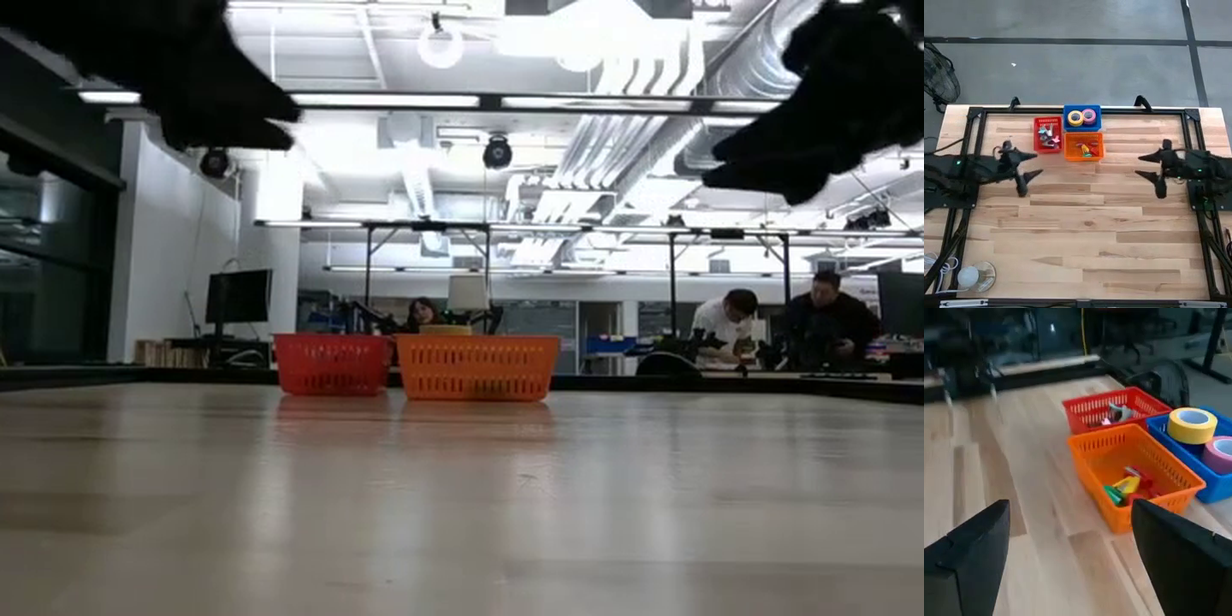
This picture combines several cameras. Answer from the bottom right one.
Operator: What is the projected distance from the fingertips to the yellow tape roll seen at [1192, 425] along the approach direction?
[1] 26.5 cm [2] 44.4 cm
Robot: 1
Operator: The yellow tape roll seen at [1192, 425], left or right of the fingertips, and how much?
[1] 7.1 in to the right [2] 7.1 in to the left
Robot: 1
